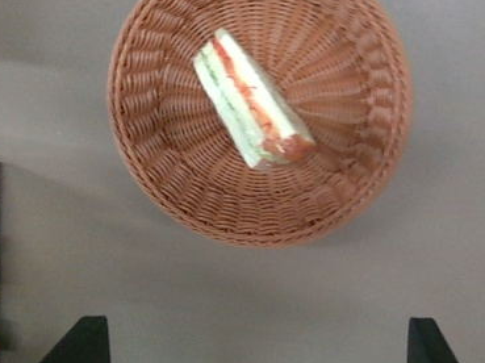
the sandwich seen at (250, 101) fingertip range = 30.5 centimetres.
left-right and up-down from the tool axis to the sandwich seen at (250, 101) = Left 3.0 centimetres, up 5.7 centimetres.
